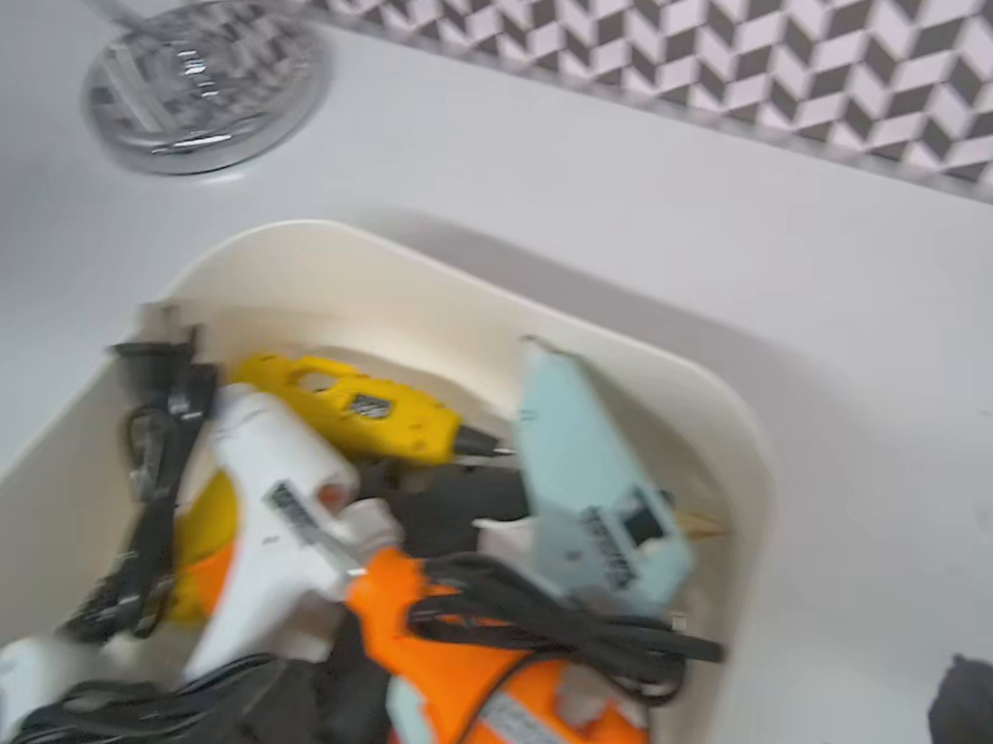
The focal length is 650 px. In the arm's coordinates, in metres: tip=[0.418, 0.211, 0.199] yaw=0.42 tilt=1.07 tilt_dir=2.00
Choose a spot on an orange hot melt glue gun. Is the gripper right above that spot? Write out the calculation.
Orange hot melt glue gun: at (516, 742)
Spot straight below the gripper: (580, 733)
Error right in the picture ≈ -0.018 m
Error up in the picture ≈ -0.003 m
Picture right, in the arm's axes = (cos(yaw), sin(yaw)) = (cos(0.42), sin(0.42)) = (0.913, 0.408)
Picture up, in the arm's axes = (-sin(yaw), cos(yaw)) = (-0.408, 0.913)
Move = error right * picture right + error up * picture up = -0.018 * (0.913, 0.408) + (-0.003) * (-0.408, 0.913) = (-0.015, -0.010) m
Goal = tip + move = (0.418, 0.211) + (-0.015, -0.010) = (0.403, 0.201) m
Distance to move = sqrt((-0.015)^2 + (-0.010)^2) = 0.018 m
Lined up (within 0.02 m)? 0.018 < 0.02, so yes
